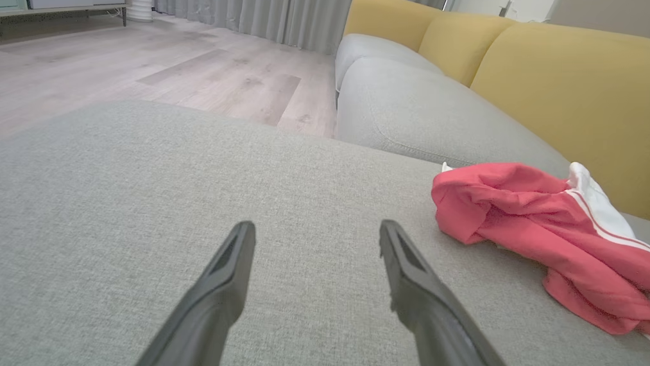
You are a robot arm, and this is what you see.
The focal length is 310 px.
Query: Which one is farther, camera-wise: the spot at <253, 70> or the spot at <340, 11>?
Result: spot at <340, 11>
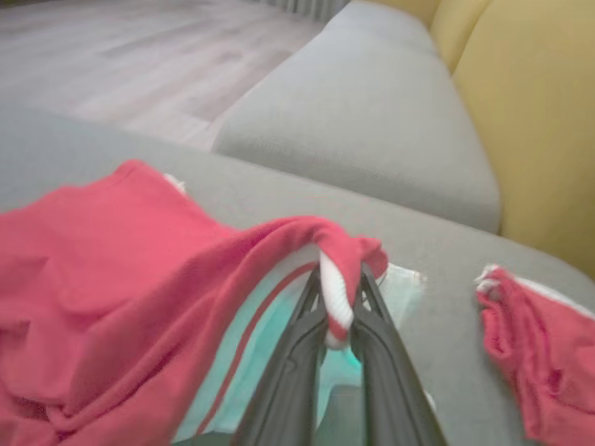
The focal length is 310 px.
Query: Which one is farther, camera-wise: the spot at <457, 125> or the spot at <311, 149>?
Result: spot at <457, 125>
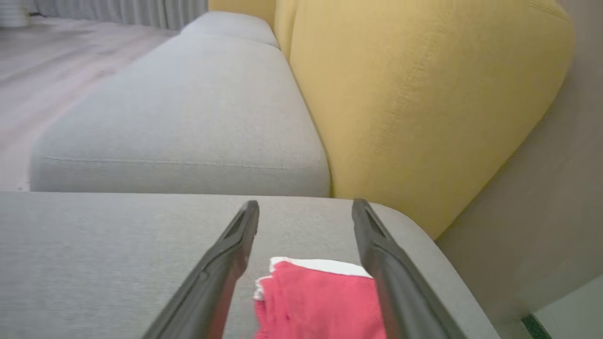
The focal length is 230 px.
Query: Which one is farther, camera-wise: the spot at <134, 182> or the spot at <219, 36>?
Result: spot at <219, 36>
